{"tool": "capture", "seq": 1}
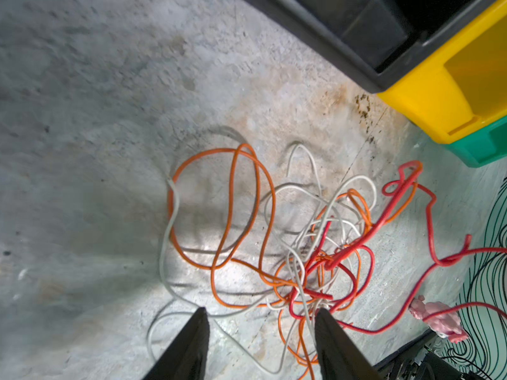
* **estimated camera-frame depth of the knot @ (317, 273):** 174 mm
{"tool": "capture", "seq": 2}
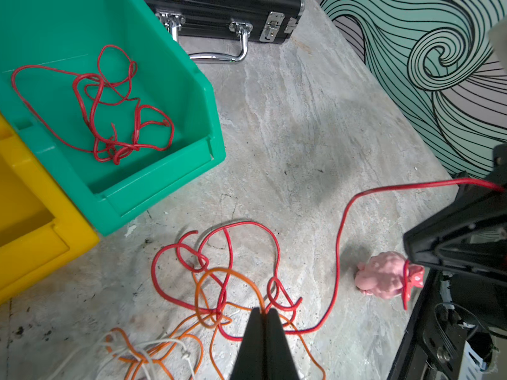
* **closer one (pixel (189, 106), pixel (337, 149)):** pixel (189, 106)
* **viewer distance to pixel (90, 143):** 198 mm
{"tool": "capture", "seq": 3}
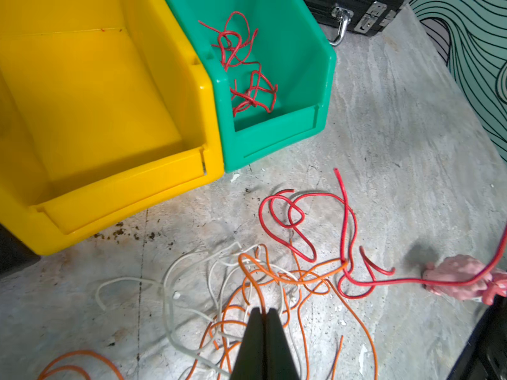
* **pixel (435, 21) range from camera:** 477 mm
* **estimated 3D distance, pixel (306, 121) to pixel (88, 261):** 206 mm
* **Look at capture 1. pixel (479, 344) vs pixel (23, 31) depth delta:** 473 mm
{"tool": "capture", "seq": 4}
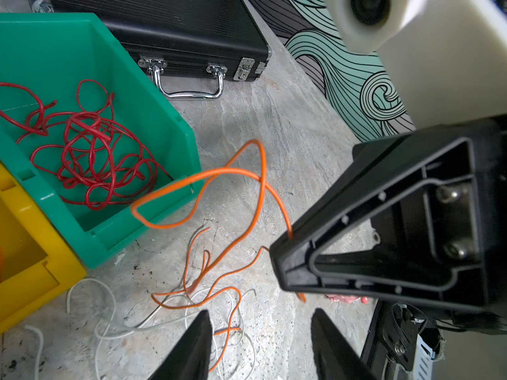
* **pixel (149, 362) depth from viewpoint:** 183 mm
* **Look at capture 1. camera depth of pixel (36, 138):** 73 mm
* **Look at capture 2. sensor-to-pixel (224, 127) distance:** 266 mm
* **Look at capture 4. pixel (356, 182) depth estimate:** 87 mm
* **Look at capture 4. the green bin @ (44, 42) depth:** 192 mm
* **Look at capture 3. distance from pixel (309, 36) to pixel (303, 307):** 229 mm
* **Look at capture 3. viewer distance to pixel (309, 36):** 191 mm
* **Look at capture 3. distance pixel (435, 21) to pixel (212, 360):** 726 mm
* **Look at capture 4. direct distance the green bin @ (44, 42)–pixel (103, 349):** 245 mm
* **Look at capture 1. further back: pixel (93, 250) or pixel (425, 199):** pixel (425, 199)
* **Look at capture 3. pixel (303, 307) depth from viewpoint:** 193 mm
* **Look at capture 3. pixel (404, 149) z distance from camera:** 310 mm
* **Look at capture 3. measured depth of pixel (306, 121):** 207 mm
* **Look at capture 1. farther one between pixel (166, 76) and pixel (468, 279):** pixel (468, 279)
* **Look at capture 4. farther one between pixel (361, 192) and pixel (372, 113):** pixel (372, 113)
